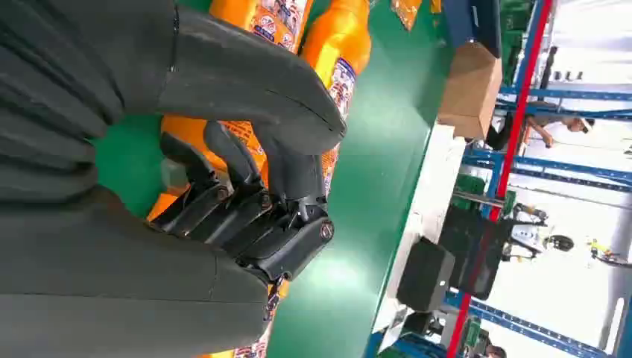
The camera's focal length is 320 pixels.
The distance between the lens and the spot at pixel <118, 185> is 28 centimetres.
